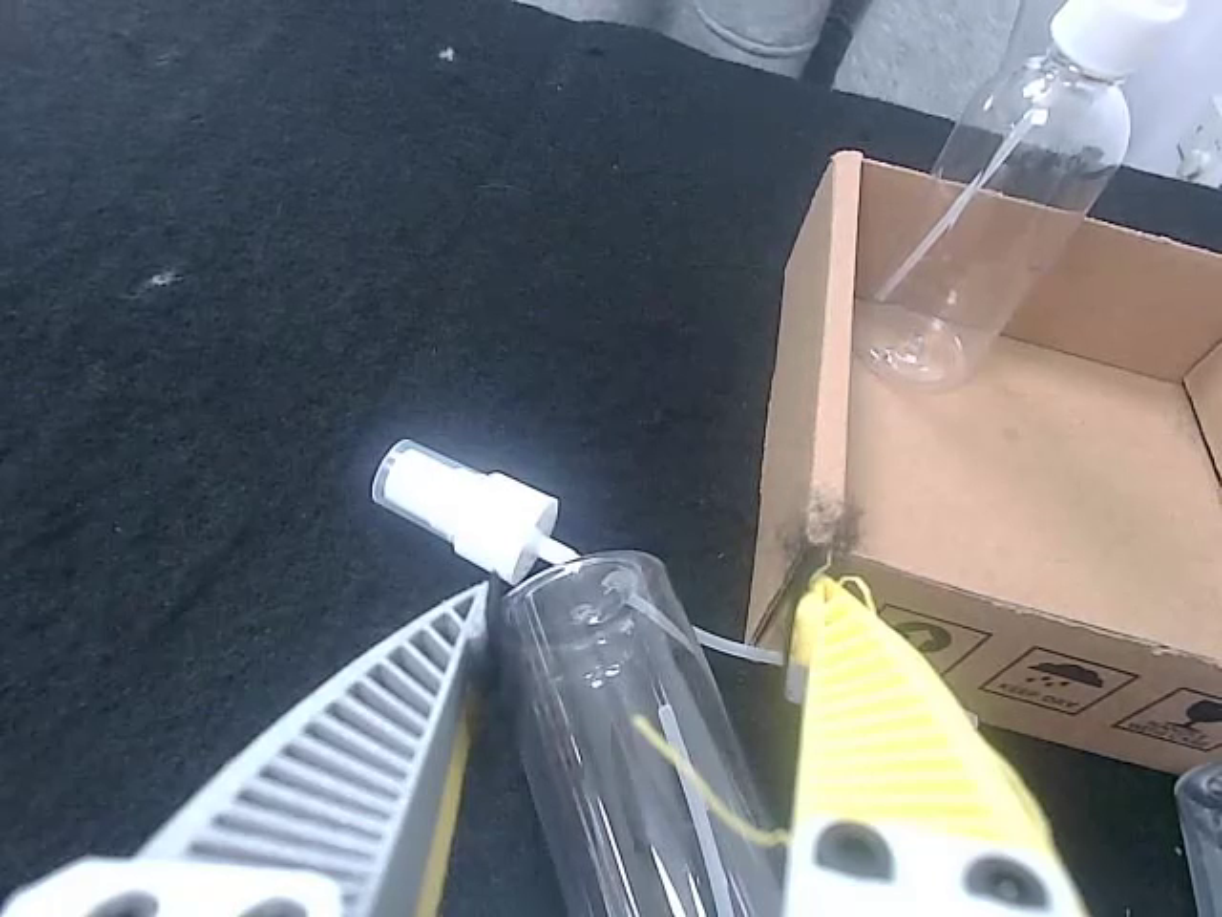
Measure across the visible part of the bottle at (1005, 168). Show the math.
True size ≈ 4.3 cm
Edges: (951, 134), (1081, 218)
Size in pixels = √((1081 − 951)² + (218 − 134)²) = 155 px
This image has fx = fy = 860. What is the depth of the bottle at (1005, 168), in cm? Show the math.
Distance from the camera = focal length × true size ÷ size in pixels = 860 × 4.3 ÷ 155 = 23.9 cm
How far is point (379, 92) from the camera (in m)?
0.35
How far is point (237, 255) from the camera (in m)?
0.28
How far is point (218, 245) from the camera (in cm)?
28.7
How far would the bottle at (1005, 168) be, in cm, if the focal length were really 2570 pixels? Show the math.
Distance from the camera = focal length × true size ÷ size in pixels = 2570 × 4.3 ÷ 155 = 71.3 cm
